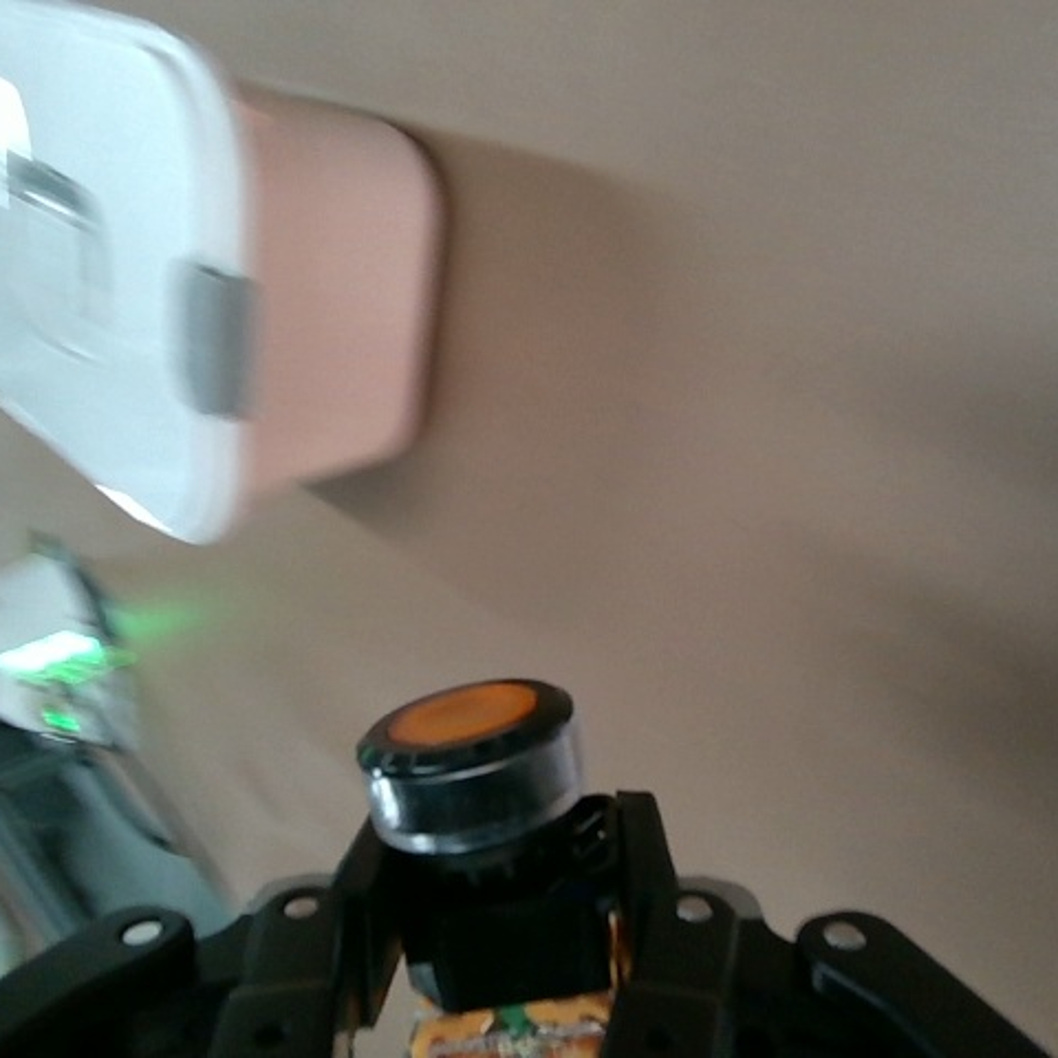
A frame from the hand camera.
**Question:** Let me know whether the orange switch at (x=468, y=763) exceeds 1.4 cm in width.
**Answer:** Yep

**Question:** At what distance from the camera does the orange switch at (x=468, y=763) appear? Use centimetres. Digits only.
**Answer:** 12.6

